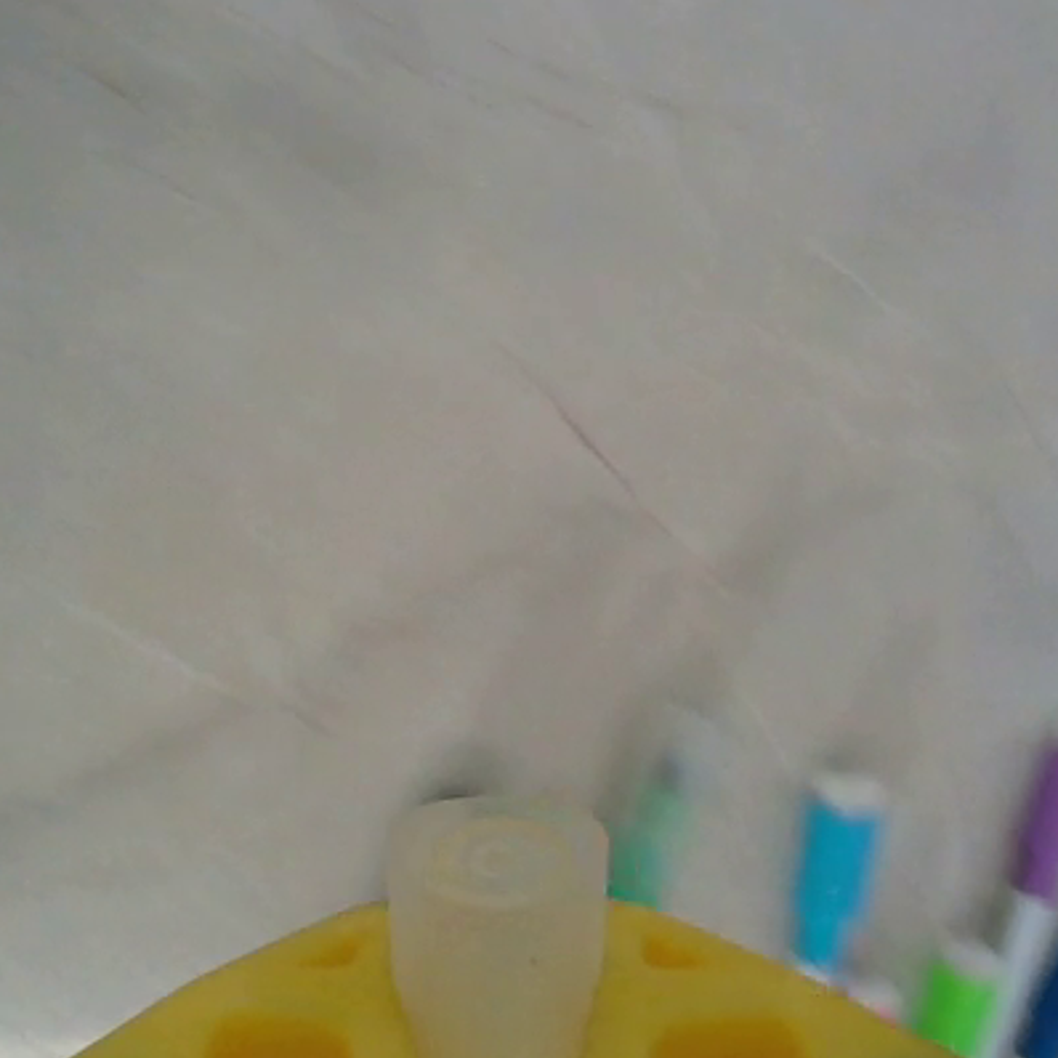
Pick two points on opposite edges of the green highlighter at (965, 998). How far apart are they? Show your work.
Actual size ≈ 1.5 cm
Opposite edges: (926, 986), (992, 1006)
Size in the image = √((992 - 926)² + (1006 - 986)²) = 69 px
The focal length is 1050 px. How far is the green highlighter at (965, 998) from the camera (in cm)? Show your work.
Depth = focal length × actual size / size in the image = 1050 × 1.5 / 69 = 22.8 cm
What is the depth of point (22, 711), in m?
0.160
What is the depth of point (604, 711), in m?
0.197
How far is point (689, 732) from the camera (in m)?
0.205
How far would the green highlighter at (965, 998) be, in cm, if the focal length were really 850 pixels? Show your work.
Depth = focal length × actual size / size in the image = 850 × 1.5 / 69 = 18.5 cm
